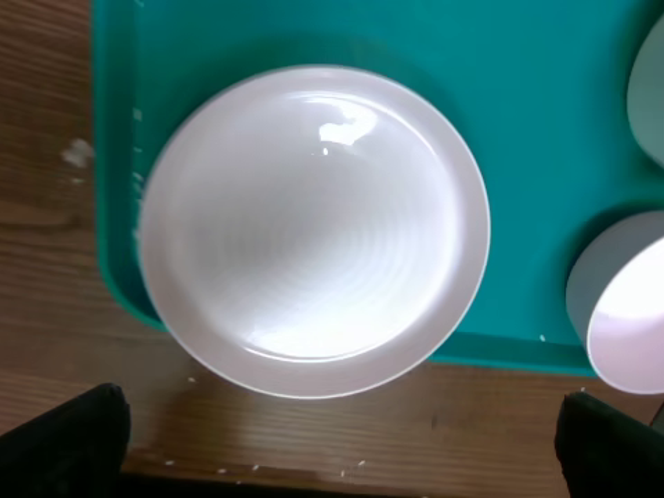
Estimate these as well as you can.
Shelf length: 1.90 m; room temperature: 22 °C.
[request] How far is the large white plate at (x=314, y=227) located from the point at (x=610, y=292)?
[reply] ~20.6cm
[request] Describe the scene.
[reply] A shiny, pale round plate rests over the edge of a teal tray on a dark brown wood-grain surface. Two pale, rounded containers are partly in view on the right. Dark gripper tips show at the lower left and lower right.
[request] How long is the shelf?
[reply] The shelf is 1.90 m long.
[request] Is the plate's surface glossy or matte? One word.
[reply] Glossy
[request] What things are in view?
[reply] A pale round plate, a teal tray, two pale cup-like containers, a brown wood-grain surface and dark gripper tips are in view.
